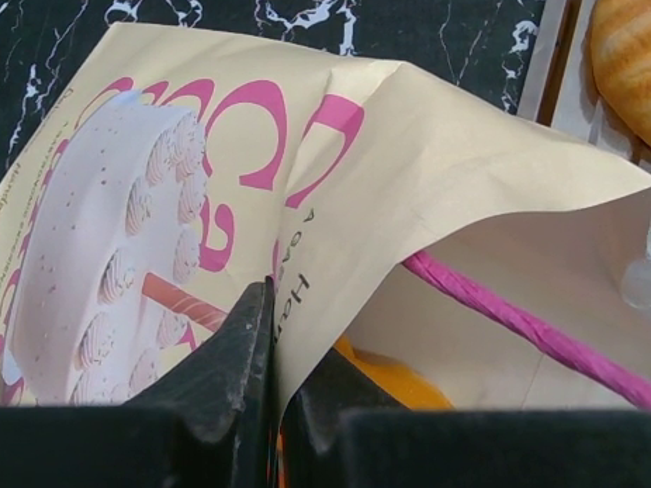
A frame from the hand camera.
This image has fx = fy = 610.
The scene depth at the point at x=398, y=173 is 117mm.
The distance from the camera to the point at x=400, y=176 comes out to 116mm.
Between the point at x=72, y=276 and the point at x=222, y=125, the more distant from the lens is the point at x=72, y=276.
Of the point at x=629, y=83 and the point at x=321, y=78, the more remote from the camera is the point at x=629, y=83.
